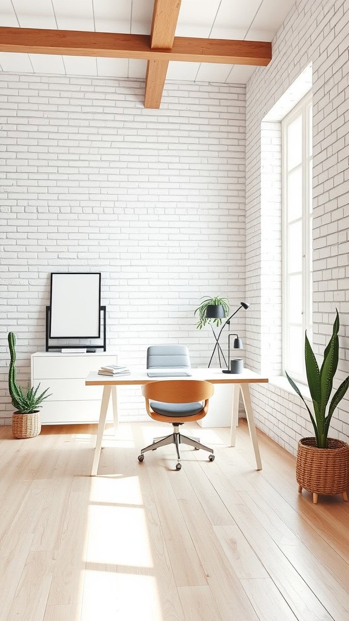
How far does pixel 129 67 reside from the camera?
17.1ft

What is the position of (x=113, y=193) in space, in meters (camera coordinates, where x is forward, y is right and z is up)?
(5.46, -0.66, 1.26)

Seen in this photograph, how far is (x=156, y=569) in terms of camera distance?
7.57ft

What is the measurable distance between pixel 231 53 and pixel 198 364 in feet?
10.1

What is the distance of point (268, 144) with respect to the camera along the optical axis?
5004 millimetres

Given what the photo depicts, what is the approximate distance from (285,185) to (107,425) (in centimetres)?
295

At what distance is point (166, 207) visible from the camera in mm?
5527

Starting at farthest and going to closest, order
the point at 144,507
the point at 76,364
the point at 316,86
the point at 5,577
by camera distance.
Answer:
the point at 76,364
the point at 316,86
the point at 144,507
the point at 5,577

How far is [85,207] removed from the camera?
213 inches

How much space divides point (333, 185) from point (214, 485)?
217cm

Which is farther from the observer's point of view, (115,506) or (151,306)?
(151,306)

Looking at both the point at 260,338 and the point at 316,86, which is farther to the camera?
the point at 260,338

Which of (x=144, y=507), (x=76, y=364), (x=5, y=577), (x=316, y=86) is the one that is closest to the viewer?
(x=5, y=577)

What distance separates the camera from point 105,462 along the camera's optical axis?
3.97 meters

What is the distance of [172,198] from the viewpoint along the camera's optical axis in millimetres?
5539

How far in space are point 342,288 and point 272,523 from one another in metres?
1.51

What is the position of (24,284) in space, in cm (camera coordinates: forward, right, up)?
(534, -158, 27)

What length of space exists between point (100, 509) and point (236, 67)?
4413mm

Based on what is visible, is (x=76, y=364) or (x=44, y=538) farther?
(x=76, y=364)

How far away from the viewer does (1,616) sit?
1960 mm

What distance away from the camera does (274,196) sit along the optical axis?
5008 millimetres

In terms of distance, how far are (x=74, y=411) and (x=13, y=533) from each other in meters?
2.27

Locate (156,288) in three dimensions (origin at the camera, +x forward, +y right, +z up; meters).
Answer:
(5.51, -0.20, 0.24)
